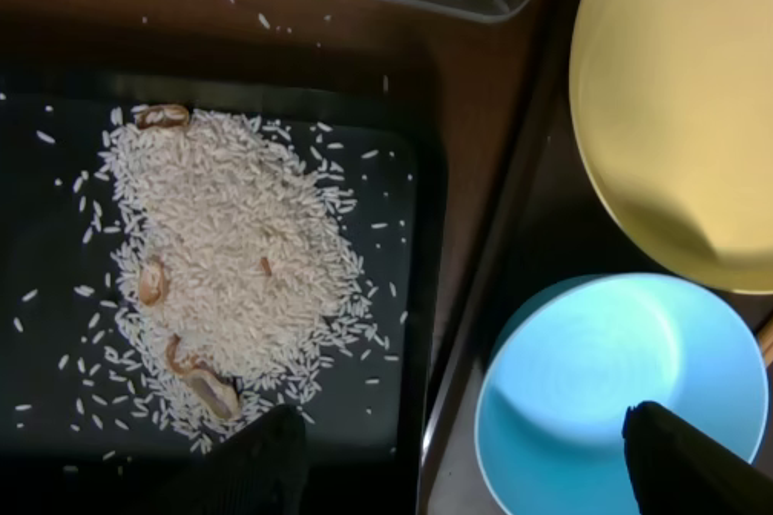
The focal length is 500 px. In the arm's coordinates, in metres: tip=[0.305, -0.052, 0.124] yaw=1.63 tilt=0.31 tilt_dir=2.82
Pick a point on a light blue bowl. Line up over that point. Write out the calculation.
Light blue bowl: pixel (623, 339)
Going straight down, the gripper lands at: (426, 280)
Error right in the image ≈ 0.092 m
Error up in the image ≈ -0.030 m
Image right, in the arm's axes = (cos(yaw), sin(yaw)) = (cos(1.63), sin(1.63)) = (-0.059, 0.998)
Image up, in the arm's axes = (-sin(yaw), cos(yaw)) = (-0.998, -0.059)
Move = error right × image right + error up × image up = 0.092 × (-0.059, 0.998) + (-0.030) × (-0.998, -0.059) = (0.025, 0.094) m
New position = tip + move = (0.305, -0.052) + (0.025, 0.094) = (0.330, 0.042) m
Length of the move = √(0.025² + 0.094²) = 0.097 m
Lined up before the move (within 0.02 m)? 0.097 ≥ 0.02, so no
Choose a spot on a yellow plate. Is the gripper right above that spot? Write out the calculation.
Yellow plate: pixel (759, 92)
Going straight down, the gripper lands at: (426, 280)
Error right in the image ≈ 0.147 m
Error up in the image ≈ 0.083 m
Image right, in the arm's axes = (cos(yaw), sin(yaw)) = (cos(1.63), sin(1.63)) = (-0.059, 0.998)
Image up, in the arm's axes = (-sin(yaw), cos(yaw)) = (-0.998, -0.059)
Move = error right × image right + error up × image up = 0.147 × (-0.059, 0.998) + 0.083 × (-0.998, -0.059) = (-0.092, 0.142) m
New position = tip + move = (0.305, -0.052) + (-0.092, 0.142) = (0.213, 0.090) m
Length of the move = √((-0.092)² + 0.142²) = 0.169 m
Lined up (within 0.02 m)? 0.169 ≥ 0.02, so no
